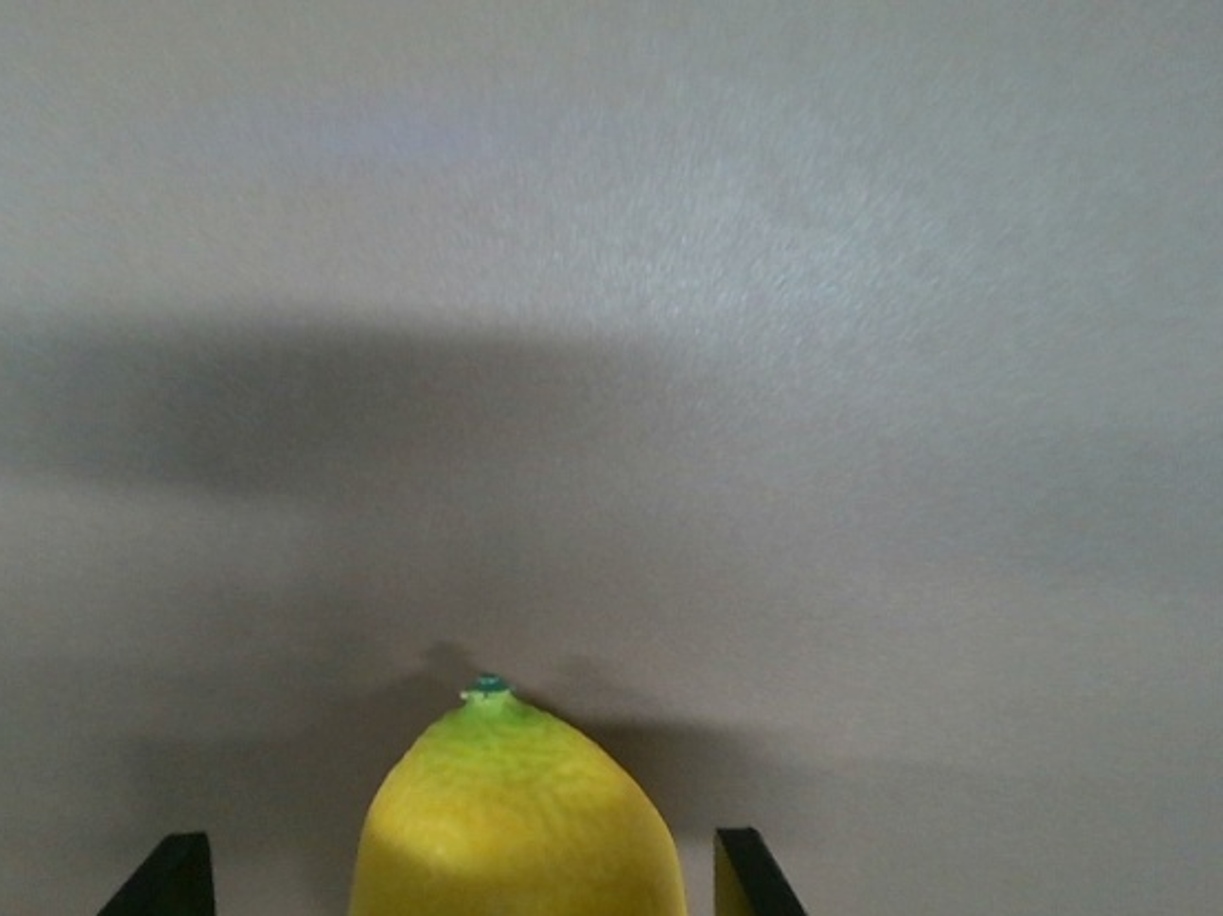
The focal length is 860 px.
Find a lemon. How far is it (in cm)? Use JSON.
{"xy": [519, 914], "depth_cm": 13.3}
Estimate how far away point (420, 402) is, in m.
0.17
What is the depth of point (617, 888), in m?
0.14
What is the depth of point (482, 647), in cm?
18.0
